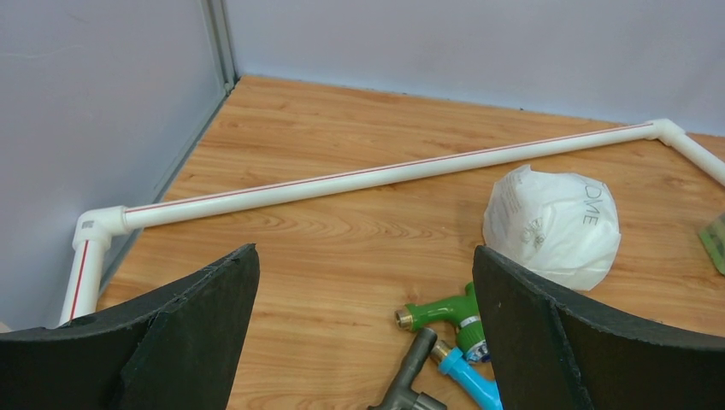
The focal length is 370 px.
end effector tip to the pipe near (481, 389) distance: 25 cm
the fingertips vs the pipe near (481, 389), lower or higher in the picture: higher
